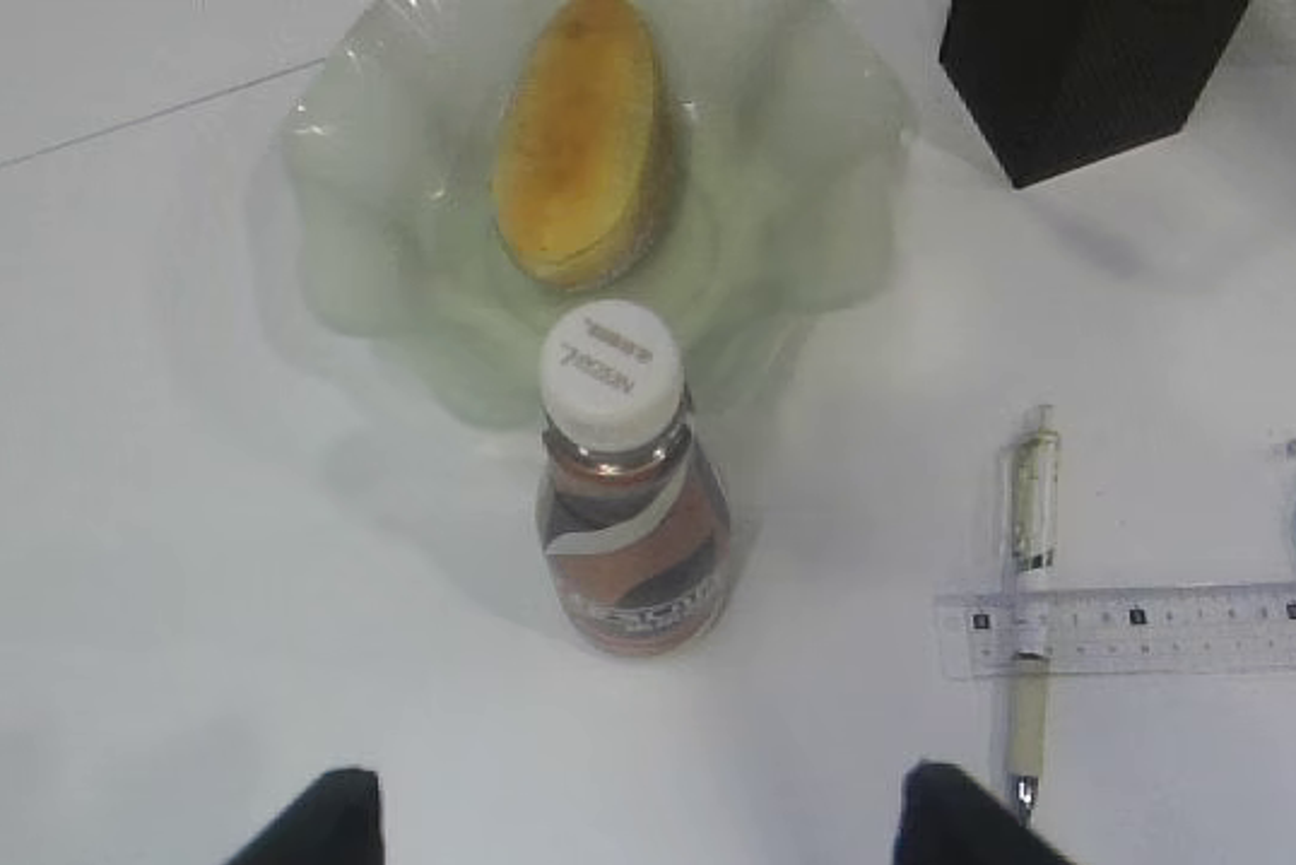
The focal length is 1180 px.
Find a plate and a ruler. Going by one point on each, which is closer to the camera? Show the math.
Plate: at (793, 114), depth ≈ 44.8 cm
Ruler: at (1253, 625), depth ≈ 39.4 cm
Compare the depths: 39.4 < 44.8
Answer: ruler
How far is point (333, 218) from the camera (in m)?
0.430
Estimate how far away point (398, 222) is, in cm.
45.9
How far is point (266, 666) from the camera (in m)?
0.413
